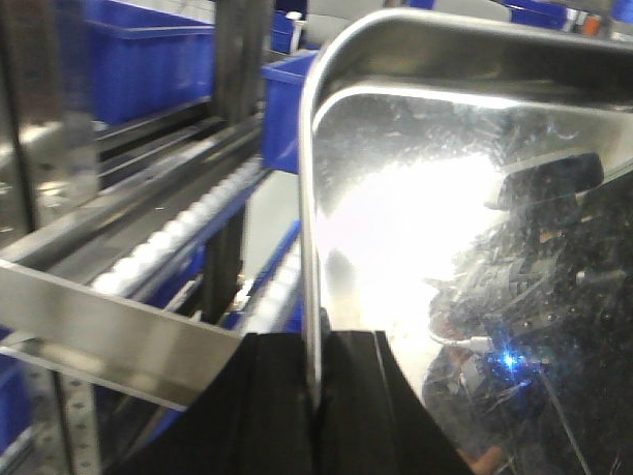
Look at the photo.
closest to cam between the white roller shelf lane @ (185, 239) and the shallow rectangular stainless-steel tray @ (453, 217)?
the shallow rectangular stainless-steel tray

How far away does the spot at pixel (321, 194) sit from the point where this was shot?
0.188 m

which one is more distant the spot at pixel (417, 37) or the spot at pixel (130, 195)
the spot at pixel (130, 195)

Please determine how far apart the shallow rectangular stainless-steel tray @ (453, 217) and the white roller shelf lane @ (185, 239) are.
0.495 m

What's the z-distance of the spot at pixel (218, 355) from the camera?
0.425 m

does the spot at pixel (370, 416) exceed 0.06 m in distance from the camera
yes

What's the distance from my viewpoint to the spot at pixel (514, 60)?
0.195 m

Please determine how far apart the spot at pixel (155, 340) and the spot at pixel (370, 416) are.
0.389 m

